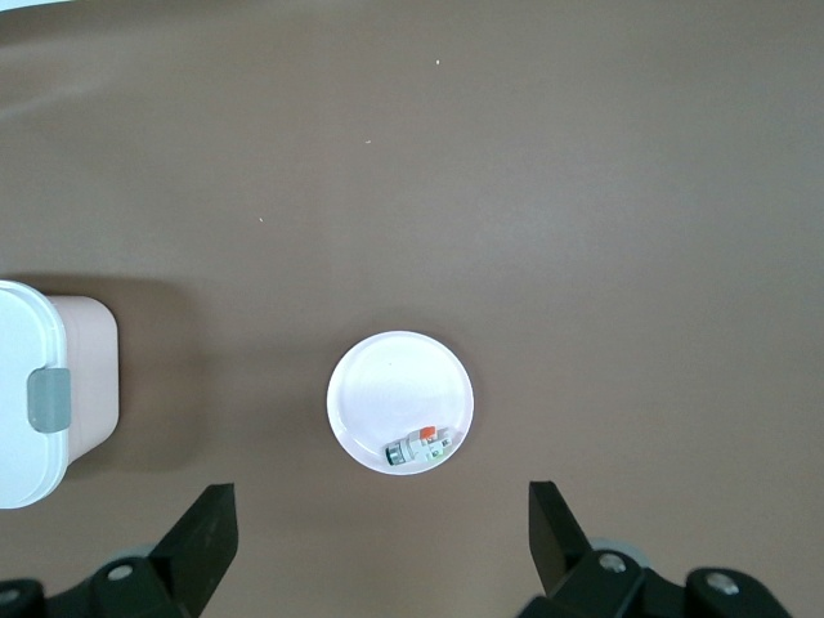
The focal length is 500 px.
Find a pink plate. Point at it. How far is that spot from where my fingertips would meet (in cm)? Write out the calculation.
Where the fingertips would meet: pixel (382, 492), depth ≈ 16.4 cm
Pink plate: pixel (386, 381), depth ≈ 63.5 cm
Forward = object depth - fingertip depth = 63.5 - 16.4 = 47.1 cm
Right of the fingertips ≈ -2.5 cm
Down from the fingertips ≈ 3.0 cm
Straight-line distance = sqrt(forward^2 + right^2 + down^2) = sqrt(47.1^2 + (-2.5)^2 + 3.0^2) = 47.3 cm
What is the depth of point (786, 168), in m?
0.598
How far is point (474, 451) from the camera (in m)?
0.643
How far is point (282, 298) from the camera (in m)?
0.639
